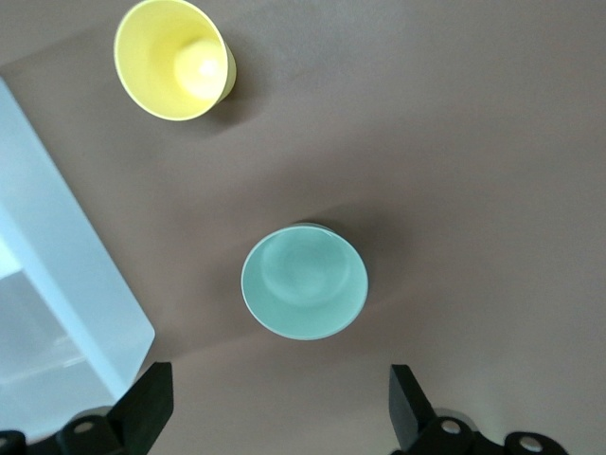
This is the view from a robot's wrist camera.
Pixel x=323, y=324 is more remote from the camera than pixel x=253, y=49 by 2.5 inches.
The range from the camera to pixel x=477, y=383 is 17.1 inches.
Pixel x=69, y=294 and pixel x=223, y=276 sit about 5.6 inches from each other.
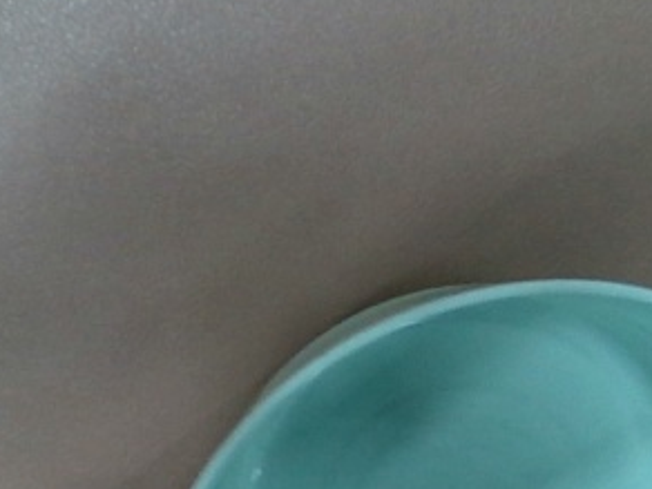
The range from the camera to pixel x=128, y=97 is 5.7 inches.
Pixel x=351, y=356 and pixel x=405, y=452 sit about 0.9 inches from each other.
